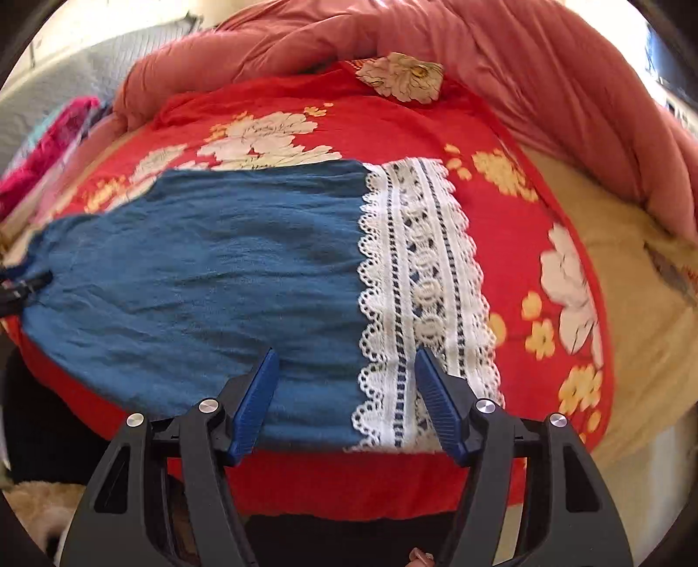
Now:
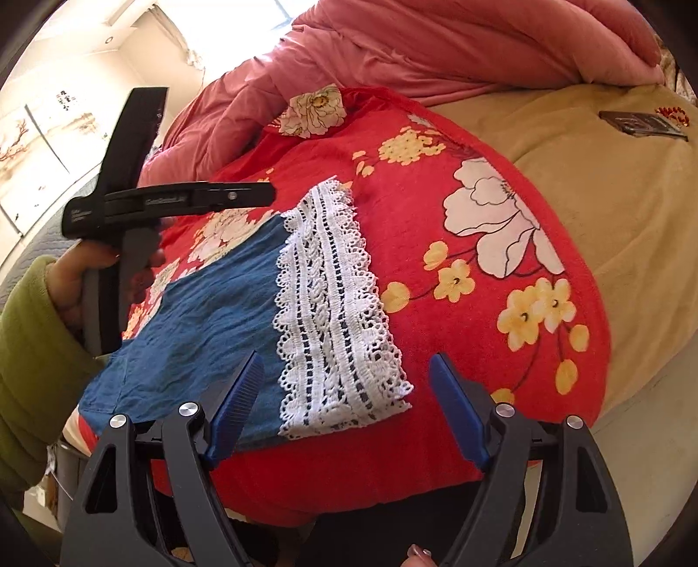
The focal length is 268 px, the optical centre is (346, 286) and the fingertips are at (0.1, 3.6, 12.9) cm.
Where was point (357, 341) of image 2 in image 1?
[473, 375]
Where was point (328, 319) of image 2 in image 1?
[441, 337]
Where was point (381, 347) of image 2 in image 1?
[498, 390]
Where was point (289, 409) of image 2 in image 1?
[366, 420]
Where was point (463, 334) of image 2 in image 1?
[540, 392]
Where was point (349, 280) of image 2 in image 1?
[465, 297]
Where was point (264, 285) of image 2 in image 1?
[337, 240]
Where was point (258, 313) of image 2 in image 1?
[323, 273]
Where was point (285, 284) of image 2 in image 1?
[373, 255]
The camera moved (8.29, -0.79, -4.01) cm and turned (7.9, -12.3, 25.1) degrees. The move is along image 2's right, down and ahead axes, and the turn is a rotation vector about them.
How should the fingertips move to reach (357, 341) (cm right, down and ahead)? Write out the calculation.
Same point in image 1: (473, 375)
Lens distortion: too large to triangulate
Depth by eye ≈ 12.1 cm
Right of the camera = (x − centre x) × depth / focal length = (357 − 346) × 12.1 / 268 = 0.5 cm
Down from the camera = (y − centre y) × depth / focal length = (341 − 286) × 12.1 / 268 = 2.5 cm
From the fingertips = (right, down, depth) − fingertips = (0.5, 2.5, 12.1) − (0.1, 3.6, 12.9) = (0.4, -1.1, -0.8) cm
Between the fingers? maybe
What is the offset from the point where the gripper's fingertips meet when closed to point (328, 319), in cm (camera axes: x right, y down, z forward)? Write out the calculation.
Same point in image 1: (441, 337)
Lens distortion: small
With the camera's turn undone = (441, 337) rotated by (-7.9, 12.3, -25.1) degrees = (538, 318)
Shift in x = 538 − 328 = 210 px
Pixels from centre = 538 − 346 = 192 px
Depth = (focal length × move right − pixels from centre × move ahead) / shift = (268 × 8.29 − 192 × (-4.01)) / 210 = (2221.72 − (-769.92)) / 210 = 2991.64 / 210 = 14.2 cm
Right of the camera = (x − centre x) × depth / focal length = (328 − 346) × 14.2 / 268 = -1.0 cm
Down from the camera = (y − centre y) × depth / focal length = (319 − 286) × 14.2 / 268 = 1.7 cm
From the fingertips = (right, down, depth) − fingertips = (-1.0, 1.7, 14.2) − (0.1, 3.6, 12.9) = (-1.1, -1.9, 1.3) cm
Between the fingers? no
